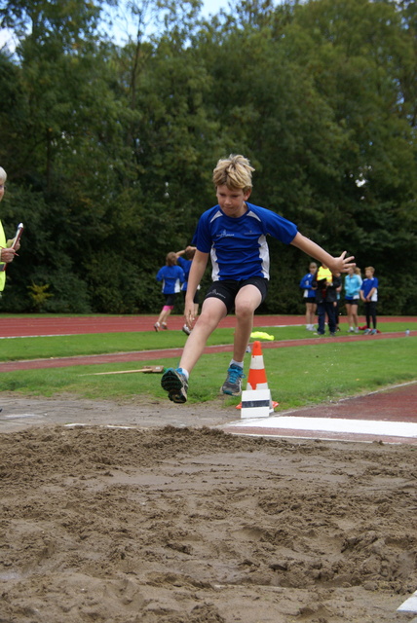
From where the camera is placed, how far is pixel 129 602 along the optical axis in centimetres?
275

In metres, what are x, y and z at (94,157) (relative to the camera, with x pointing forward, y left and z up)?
(32.16, 4.63, 6.30)

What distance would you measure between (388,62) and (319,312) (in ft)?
101

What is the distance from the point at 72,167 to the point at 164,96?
6493 mm

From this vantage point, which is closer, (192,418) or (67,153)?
(192,418)

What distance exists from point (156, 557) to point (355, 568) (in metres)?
0.80

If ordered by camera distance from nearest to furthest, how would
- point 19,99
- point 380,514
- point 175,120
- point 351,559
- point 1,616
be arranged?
point 1,616
point 351,559
point 380,514
point 19,99
point 175,120

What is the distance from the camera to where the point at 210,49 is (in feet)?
127

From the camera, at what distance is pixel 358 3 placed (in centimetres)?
4600

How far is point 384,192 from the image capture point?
146ft

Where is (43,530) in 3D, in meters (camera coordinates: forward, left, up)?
(3.54, 0.74, -0.98)

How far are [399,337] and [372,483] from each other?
1654cm

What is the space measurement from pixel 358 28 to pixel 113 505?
4611 cm

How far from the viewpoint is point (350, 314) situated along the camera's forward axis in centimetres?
2189

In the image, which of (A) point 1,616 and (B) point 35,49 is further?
(B) point 35,49

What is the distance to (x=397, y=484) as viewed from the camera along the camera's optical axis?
4.53 metres

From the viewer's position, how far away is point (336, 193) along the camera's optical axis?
4294cm

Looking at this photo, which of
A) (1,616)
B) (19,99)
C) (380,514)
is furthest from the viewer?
(19,99)

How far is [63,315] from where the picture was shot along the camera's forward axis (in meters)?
28.0

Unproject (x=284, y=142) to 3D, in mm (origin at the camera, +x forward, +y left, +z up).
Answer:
(38812, -3768, 8328)

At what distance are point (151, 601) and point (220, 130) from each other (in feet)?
120

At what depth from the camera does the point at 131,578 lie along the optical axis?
2.96 metres

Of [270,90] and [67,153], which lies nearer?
[67,153]
